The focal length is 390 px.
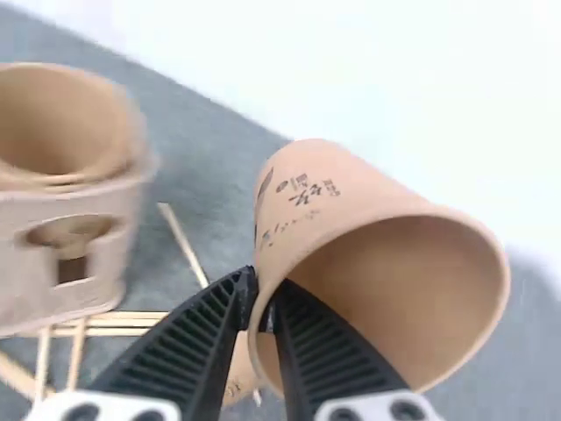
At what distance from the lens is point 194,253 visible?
365mm

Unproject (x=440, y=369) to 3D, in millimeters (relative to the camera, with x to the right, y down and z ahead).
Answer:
(52, 54, 134)

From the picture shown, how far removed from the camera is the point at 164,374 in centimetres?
8.5

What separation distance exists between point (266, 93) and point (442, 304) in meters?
0.380

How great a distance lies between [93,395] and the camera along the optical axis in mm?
74

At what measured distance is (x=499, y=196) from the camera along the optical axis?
21.01 inches

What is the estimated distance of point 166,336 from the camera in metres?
0.095

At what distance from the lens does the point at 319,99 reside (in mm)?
468

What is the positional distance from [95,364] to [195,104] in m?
0.293

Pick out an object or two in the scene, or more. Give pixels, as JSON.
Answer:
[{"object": "paper cup", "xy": [368, 246]}]

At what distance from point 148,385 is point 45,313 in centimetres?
24.4

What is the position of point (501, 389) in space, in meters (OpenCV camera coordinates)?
(0.242, 0.203, 0.449)

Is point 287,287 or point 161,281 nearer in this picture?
point 287,287

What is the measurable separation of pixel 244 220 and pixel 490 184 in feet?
1.094

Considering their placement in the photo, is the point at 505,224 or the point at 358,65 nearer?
the point at 358,65

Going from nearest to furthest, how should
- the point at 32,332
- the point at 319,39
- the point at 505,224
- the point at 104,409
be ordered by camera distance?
the point at 104,409 → the point at 32,332 → the point at 319,39 → the point at 505,224

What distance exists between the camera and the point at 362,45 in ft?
1.336

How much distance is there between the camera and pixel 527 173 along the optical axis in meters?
0.492
